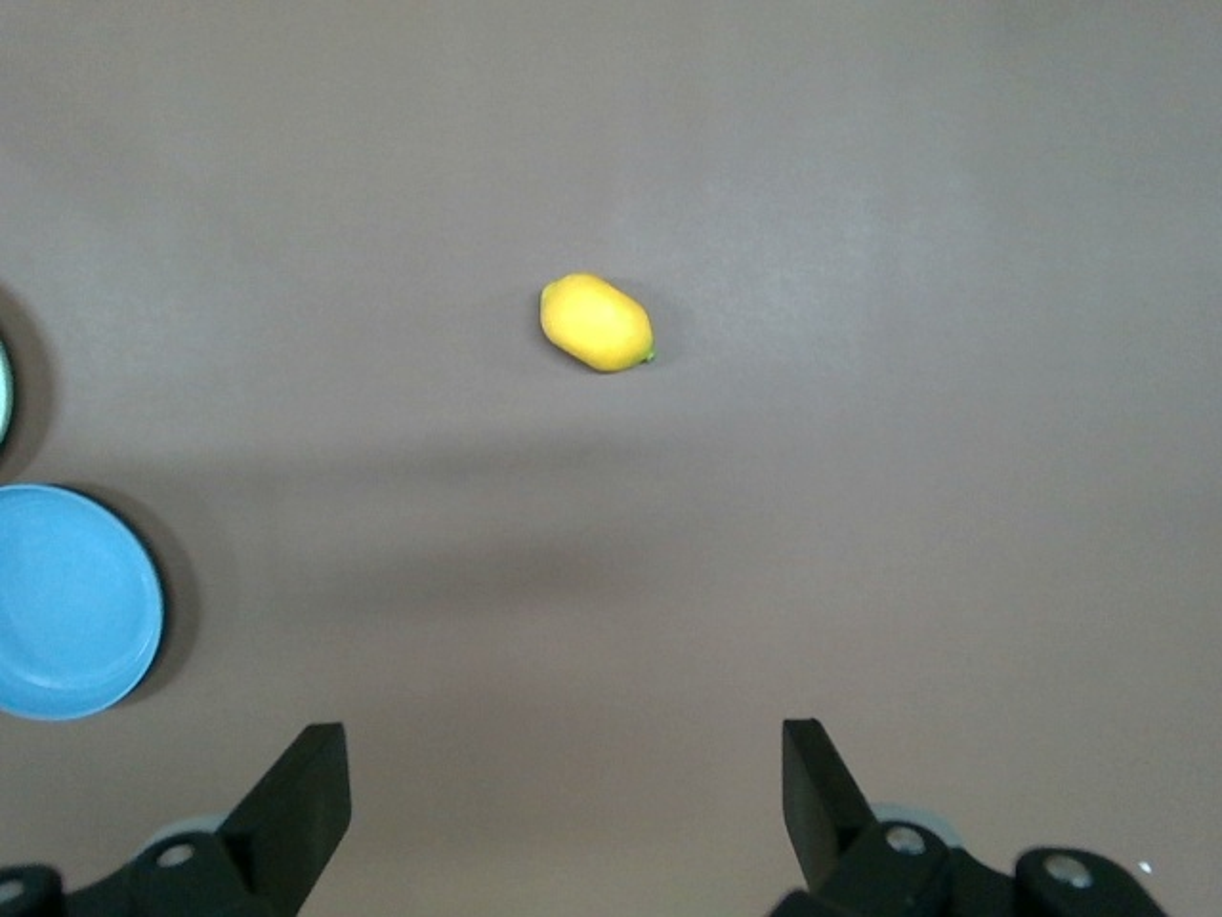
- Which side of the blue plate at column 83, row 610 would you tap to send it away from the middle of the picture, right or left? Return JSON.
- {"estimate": "right"}
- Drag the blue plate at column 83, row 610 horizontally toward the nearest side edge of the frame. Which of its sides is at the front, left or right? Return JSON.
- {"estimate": "left"}
